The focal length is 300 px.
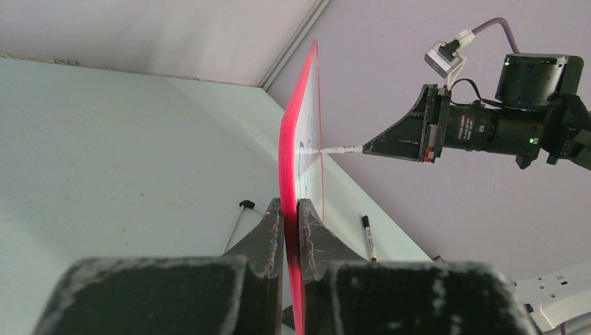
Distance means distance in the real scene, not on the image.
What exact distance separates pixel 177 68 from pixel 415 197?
678mm

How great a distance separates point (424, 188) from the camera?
2.668ft

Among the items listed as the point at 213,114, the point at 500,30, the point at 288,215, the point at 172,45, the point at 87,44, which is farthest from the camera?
the point at 500,30

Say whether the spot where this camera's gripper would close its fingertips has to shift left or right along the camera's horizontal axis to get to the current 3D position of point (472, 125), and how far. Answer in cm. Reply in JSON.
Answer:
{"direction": "right", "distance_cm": 21.6}

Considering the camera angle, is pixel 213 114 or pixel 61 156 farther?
pixel 213 114

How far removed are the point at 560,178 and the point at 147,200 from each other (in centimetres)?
85.0

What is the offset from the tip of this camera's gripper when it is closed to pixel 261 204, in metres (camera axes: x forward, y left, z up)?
(0.354, 0.059, -0.043)

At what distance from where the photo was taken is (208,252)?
14.43 inches

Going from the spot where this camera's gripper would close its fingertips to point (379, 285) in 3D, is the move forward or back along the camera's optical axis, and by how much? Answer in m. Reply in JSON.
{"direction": "back", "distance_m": 0.116}

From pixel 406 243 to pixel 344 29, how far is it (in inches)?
23.59

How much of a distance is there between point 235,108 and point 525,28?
0.683 metres

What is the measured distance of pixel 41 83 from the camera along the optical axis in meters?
0.392

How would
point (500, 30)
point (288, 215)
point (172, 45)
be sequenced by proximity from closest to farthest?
point (288, 215)
point (172, 45)
point (500, 30)

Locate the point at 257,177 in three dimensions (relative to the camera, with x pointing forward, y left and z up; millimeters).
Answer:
(556, 74, -18)

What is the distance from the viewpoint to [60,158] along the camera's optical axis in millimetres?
334

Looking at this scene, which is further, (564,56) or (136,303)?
(564,56)

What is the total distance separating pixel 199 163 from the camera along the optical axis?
48.0cm

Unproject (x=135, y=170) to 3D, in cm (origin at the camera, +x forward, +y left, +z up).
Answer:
(38.8, 21.1, -0.4)

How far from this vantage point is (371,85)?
0.823m

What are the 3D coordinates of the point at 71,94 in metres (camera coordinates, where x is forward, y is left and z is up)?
(0.411, 0.313, 0.101)

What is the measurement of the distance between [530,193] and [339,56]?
0.595 m

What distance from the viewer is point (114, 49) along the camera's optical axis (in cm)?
48.8

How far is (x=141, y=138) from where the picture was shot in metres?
0.439

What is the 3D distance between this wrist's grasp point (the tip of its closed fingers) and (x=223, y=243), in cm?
27.2

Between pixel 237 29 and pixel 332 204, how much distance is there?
446 millimetres

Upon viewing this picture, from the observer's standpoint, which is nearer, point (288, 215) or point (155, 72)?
point (288, 215)

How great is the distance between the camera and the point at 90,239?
291 mm
